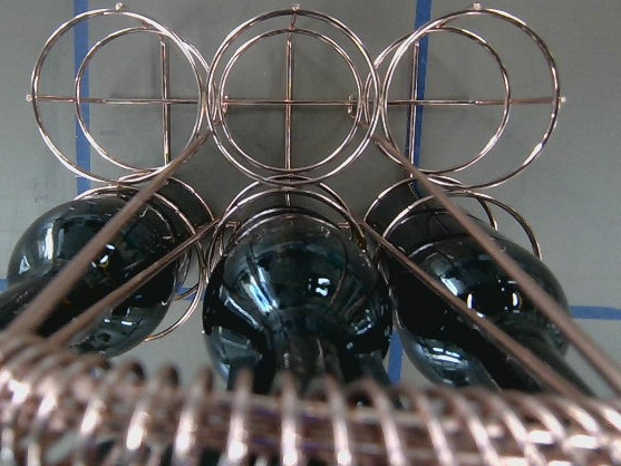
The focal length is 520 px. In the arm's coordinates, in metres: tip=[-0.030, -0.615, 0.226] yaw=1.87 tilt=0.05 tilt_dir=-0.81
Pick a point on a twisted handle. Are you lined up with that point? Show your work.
Twisted handle: pixel (243, 410)
Going straight down, the gripper lands at: (297, 242)
Gap right in the picture: about -0.014 m
Gap up in the picture: about 0.019 m (measured in the arm's xy plane; from this camera angle, the point appears below the landing spot)
Picture right, in the arm's axes = (cos(yaw), sin(yaw)) = (cos(1.87), sin(1.87)) = (-0.295, 0.956)
Picture up, in the arm's axes = (-sin(yaw), cos(yaw)) = (-0.956, -0.295)
Move = gap right * picture right + gap up * picture up = -0.014 * (-0.295, 0.956) + 0.019 * (-0.956, -0.295) = (-0.014, -0.019) m
Target = tip + move = (-0.030, -0.615) + (-0.014, -0.019) = (-0.044, -0.634) m
Distance to move = sqrt((-0.014)^2 + (-0.019)^2) = 0.024 m
Lined up (within 0.02 m)? 0.024 >= 0.02, so no
